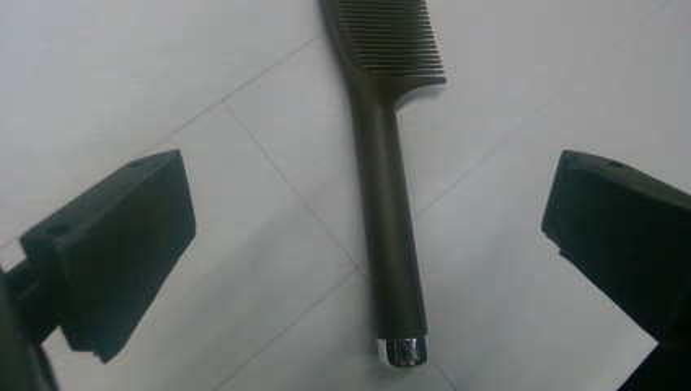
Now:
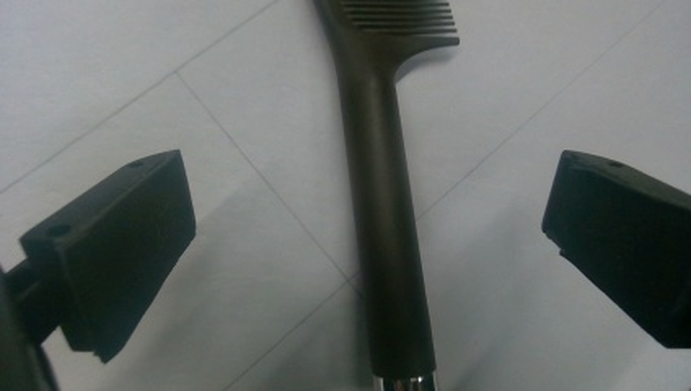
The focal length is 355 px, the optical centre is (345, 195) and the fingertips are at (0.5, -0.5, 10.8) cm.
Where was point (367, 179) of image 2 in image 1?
[374, 184]
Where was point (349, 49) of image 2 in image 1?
[360, 85]
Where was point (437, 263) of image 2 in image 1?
[431, 256]
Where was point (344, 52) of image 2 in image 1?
[356, 87]
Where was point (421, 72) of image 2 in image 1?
[416, 103]
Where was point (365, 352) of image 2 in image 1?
[371, 324]
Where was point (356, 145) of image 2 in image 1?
[365, 159]
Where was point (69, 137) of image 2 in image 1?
[138, 150]
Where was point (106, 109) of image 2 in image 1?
[169, 129]
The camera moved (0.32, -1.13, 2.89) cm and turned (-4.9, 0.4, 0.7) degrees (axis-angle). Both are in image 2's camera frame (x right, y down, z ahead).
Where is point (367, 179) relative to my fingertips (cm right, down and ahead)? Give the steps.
Match in image 1: (374, 184)
Lens distortion: small
Corrected for the turn = (374, 184) rotated by (4.9, -0.4, -0.7) degrees = (371, 153)
Disparity in y = 153 - 179 = -26 px
Pixels from centre = 153 - 195 = -42 px
Depth = (focal length · move down - pixels from centre · move ahead) / disparity = (355 · (-1.13) - (-42) · 2.89) / (-26) = (-401.15 - (-121.38)) / (-26) = -279.77 / (-26) = 10.8 cm
Right of the camera = (x - centre x) · depth / focal length = (367 - 345) · 10.8 / 355 = 0.7 cm
Down from the camera = (y - centre y) · depth / focal length = (179 - 195) · 10.8 / 355 = -0.5 cm
From the fingertips = (right, down, depth) - fingertips = (0.7, -0.5, 10.8) - (0.5, -0.5, 10.8) = (0.2, 0.0, 0.0) cm
Is that point where the fingertips would close? yes
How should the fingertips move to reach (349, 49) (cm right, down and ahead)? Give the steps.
Match in image 1: (360, 85)
Lens distortion: small
Corrected for the turn = (360, 85) rotated by (4.9, -0.4, -0.7) degrees = (356, 51)
Disparity in x = 356 - 349 = 7 px, too small to triangulate
Estimated depth ≈ 11.8 cm
Right of the camera = (x - centre x) · depth / focal length = (349 - 345) · 11.8 / 355 = 0.1 cm
Down from the camera = (y - centre y) · depth / focal length = (49 - 195) · 11.8 / 355 = -4.9 cm
From the fingertips = (right, down, depth) - fingertips = (0.1, -4.9, 11.8) - (0.5, -0.5, 10.8) = (-0.4, -4.4, 1.0) cm
Is that point where the fingertips would close? no
